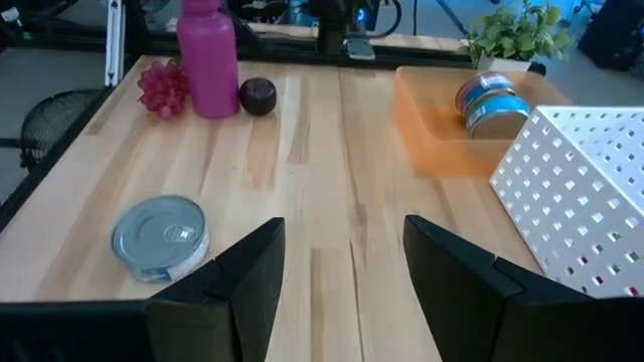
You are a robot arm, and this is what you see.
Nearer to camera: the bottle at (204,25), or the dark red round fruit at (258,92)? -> the bottle
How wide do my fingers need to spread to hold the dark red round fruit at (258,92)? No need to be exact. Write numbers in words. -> five centimetres
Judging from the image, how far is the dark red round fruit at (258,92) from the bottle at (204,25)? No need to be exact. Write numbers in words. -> eleven centimetres
